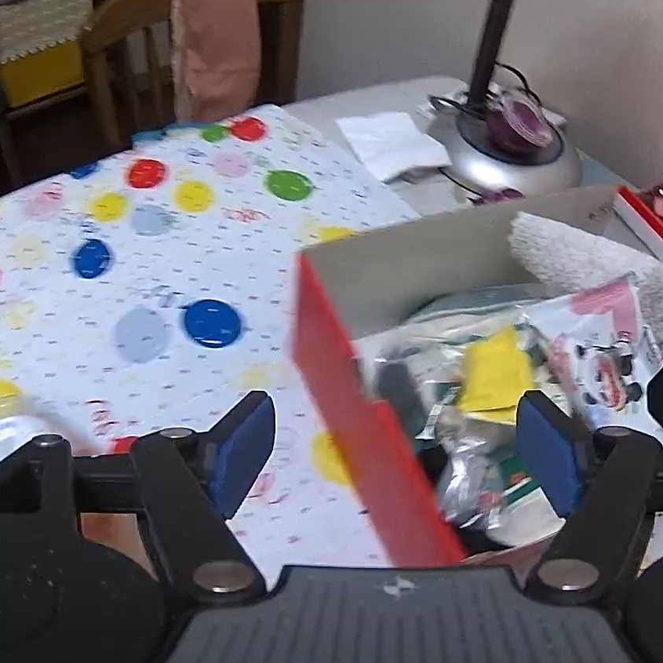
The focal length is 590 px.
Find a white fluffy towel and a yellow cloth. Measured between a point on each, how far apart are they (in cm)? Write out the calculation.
White fluffy towel: pixel (599, 262), depth ≈ 38.3 cm
Yellow cloth: pixel (493, 368), depth ≈ 33.4 cm
Offset across the image ≈ 10.2 cm
Depth offset = 38.3 − 33.4 = 4.9 cm
Total distance = √(offset across the image² + depth offset²) = √(10.2² + 4.9²) = 11.3 cm
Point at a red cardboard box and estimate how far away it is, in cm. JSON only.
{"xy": [352, 376], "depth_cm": 31.0}
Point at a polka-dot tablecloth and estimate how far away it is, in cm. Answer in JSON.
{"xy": [89, 258], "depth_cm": 46.0}
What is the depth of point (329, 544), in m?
0.330
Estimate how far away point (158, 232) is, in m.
0.497
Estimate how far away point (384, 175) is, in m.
0.589
